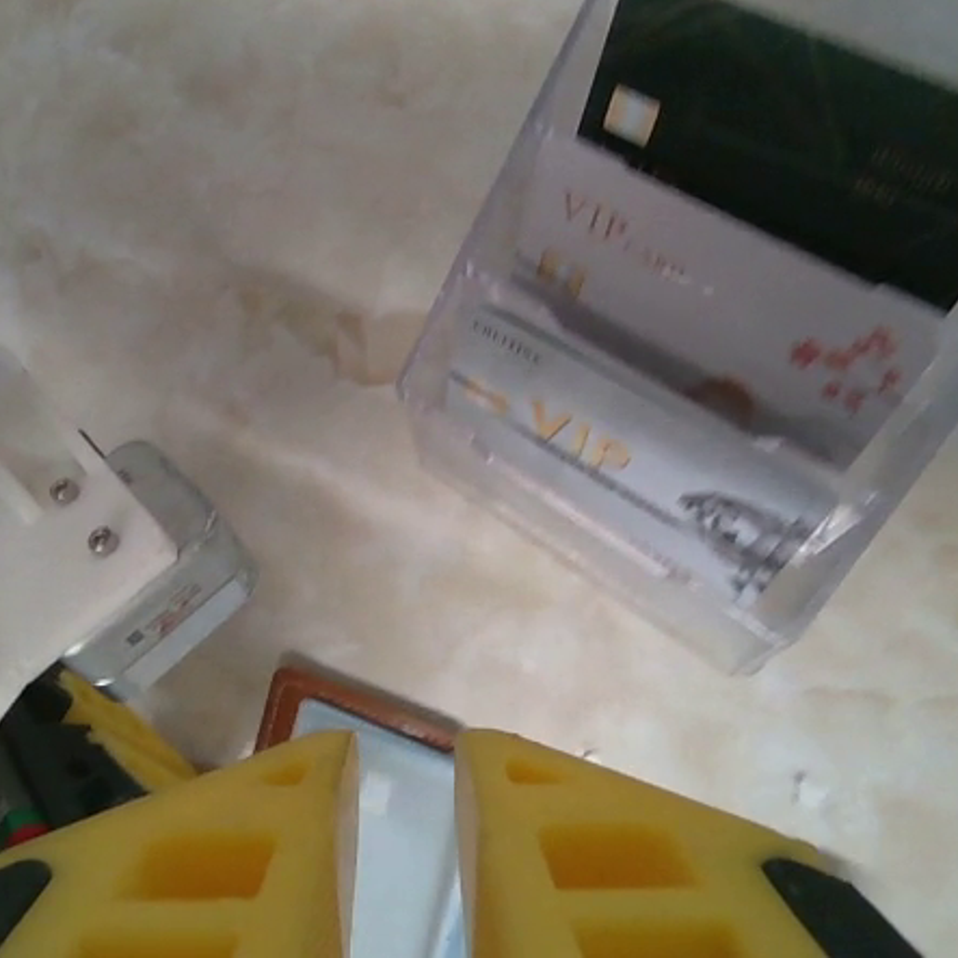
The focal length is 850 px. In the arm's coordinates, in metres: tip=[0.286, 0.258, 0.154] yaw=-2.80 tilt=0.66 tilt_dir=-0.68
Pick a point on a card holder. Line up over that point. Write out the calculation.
Card holder: at (362, 706)
Spot straight below the gripper: (607, 632)
Offset right in the image ≈ -0.070 m
Offset up in the image ≈ -0.023 m
Image right, in the arm's axes = (cos(yaw), sin(yaw)) = (cos(-2.80), sin(-2.80)) = (-0.942, -0.335)
Image up, in the arm's axes = (-sin(yaw), cos(yaw)) = (0.335, -0.942)
Move = offset right × image right + offset up × image up = -0.070 × (-0.942, -0.335) + (-0.023) × (0.335, -0.942) = (0.058, 0.045) m
New position = tip + move = (0.286, 0.258) + (0.058, 0.045) = (0.344, 0.303) m
Distance to move = √(0.058² + 0.045²) = 0.073 m
Lined up to begin with (within 0.02 m)? 0.073 ≥ 0.02, so no
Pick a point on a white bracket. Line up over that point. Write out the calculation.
White bracket: at (16, 548)
Spot straight below the gripper: (607, 632)
Offset right in the image ≈ -0.099 m
Offset up in the image ≈ 0.023 m
Image right, in the arm's axes = (cos(yaw), sin(yaw)) = (cos(-2.80), sin(-2.80)) = (-0.942, -0.335)
Image up, in the arm's axes = (-sin(yaw), cos(yaw)) = (0.335, -0.942)
Move = offset right × image right + offset up × image up = -0.099 × (-0.942, -0.335) + 0.023 × (0.335, -0.942) = (0.101, 0.011) m
New position = tip + move = (0.286, 0.258) + (0.101, 0.011) = (0.387, 0.269) m
Distance to move = √(0.101² + 0.011²) = 0.102 m
Lined up to begin with (within 0.02 m)? 0.102 ≥ 0.02, so no
